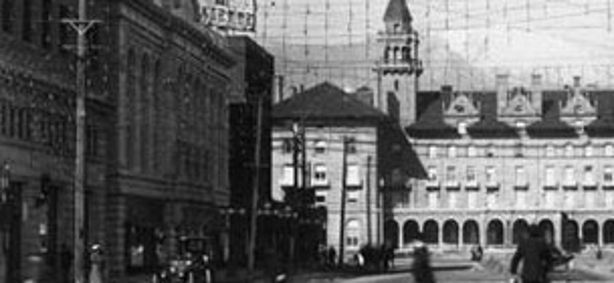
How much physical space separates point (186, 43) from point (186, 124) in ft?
13.2

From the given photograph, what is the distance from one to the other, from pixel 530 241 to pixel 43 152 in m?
33.4

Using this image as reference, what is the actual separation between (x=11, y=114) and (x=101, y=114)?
36.2 feet

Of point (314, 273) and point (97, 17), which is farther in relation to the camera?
point (314, 273)

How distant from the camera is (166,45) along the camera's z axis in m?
70.0

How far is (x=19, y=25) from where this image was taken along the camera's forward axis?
51.1 metres

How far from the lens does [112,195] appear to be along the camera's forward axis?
61884 mm

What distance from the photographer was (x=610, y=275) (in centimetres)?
6415

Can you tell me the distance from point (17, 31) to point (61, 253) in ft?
28.2

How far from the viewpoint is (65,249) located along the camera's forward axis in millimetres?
54909

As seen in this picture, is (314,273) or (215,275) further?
(314,273)

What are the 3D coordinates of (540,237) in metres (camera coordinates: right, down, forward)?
(3.53, 1.45, 22.46)

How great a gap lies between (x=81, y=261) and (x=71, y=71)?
633 inches

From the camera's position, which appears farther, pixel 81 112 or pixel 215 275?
pixel 215 275

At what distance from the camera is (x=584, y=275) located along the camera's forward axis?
64285 mm

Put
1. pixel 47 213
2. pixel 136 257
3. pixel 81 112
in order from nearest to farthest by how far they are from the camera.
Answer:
pixel 81 112 → pixel 47 213 → pixel 136 257

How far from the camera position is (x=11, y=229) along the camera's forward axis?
165 ft

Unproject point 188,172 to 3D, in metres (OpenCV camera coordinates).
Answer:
(-6.00, 1.59, 76.72)

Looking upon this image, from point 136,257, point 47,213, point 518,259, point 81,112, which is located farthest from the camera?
point 136,257

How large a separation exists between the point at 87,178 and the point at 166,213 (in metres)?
12.6

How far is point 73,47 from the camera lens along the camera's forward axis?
48129 millimetres

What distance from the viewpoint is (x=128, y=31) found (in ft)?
204

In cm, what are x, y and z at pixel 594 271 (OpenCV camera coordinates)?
(1441, 654, 7429)
